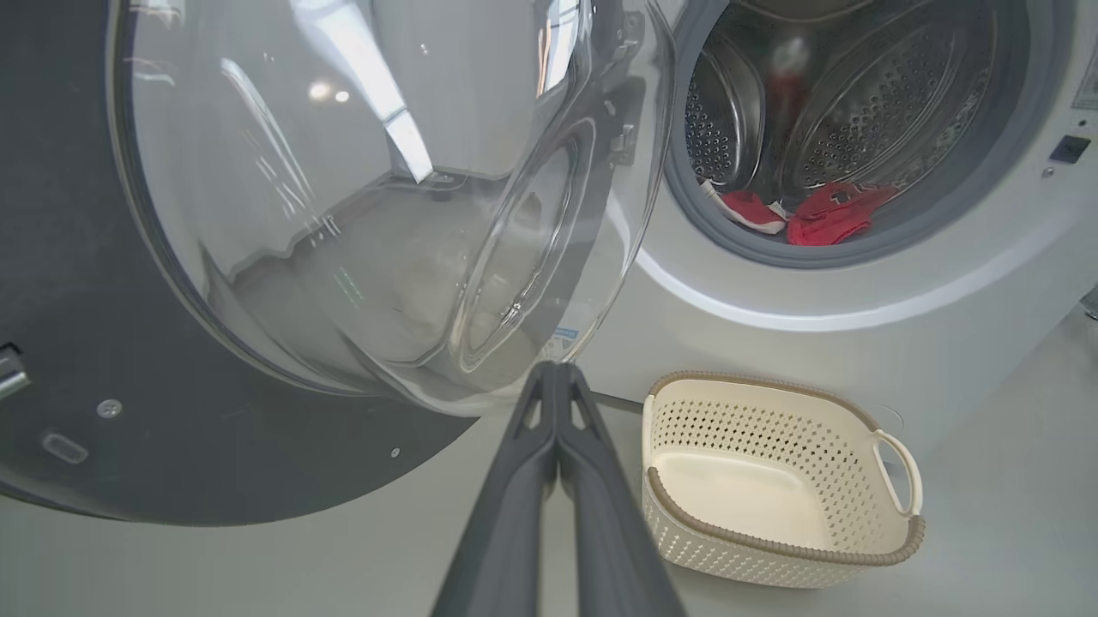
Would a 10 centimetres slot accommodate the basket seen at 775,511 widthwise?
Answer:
no
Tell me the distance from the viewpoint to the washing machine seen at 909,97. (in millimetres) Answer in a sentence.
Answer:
Seen from the camera, the washing machine seen at 909,97 lies at a depth of 544 millimetres.
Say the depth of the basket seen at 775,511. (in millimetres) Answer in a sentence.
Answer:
From the lens, the basket seen at 775,511 is about 514 millimetres away.
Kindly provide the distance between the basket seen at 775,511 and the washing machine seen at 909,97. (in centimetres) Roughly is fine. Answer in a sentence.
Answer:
distance from the basket seen at 775,511 to the washing machine seen at 909,97 is roughly 58 centimetres
